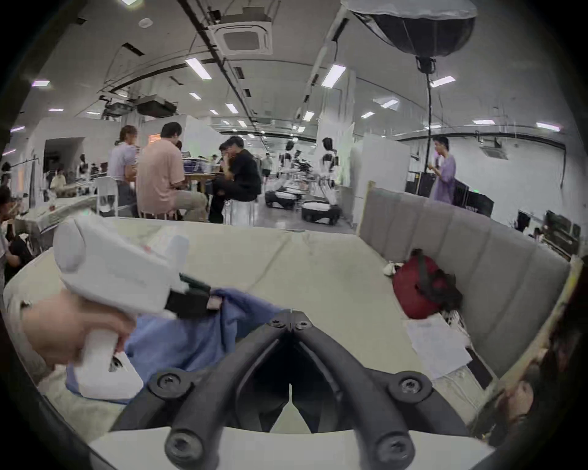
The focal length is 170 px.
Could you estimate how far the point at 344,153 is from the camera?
3486mm

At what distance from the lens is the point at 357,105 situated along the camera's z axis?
527.5 centimetres

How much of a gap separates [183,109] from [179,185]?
23.963ft

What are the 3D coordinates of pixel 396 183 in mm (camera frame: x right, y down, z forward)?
(1897, -958, 2796)

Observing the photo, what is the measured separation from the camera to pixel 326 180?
2937 millimetres

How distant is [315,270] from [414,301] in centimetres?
37.4

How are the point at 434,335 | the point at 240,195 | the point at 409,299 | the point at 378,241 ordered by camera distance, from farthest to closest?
the point at 240,195, the point at 378,241, the point at 409,299, the point at 434,335

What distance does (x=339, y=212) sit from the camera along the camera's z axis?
2979 mm

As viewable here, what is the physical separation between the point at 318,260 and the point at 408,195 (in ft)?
1.678

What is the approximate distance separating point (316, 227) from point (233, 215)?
4.308 ft

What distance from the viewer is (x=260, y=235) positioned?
92.3 cm

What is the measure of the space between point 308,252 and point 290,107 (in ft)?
26.678

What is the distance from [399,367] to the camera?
10.68 inches

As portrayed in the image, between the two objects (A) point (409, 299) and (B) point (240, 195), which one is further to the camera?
(B) point (240, 195)

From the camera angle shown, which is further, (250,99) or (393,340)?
(250,99)

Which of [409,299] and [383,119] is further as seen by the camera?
[383,119]

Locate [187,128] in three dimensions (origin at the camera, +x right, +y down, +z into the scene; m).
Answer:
(-4.006, -4.030, 4.959)

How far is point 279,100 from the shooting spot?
6.109m

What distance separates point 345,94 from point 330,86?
1.650 m

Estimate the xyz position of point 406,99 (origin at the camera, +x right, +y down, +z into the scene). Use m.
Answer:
(4.579, -5.542, 4.674)

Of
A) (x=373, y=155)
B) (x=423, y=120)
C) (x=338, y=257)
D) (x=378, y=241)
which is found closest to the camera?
(x=338, y=257)

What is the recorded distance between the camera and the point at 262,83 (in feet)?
16.988

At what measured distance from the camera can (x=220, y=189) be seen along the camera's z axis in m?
1.910
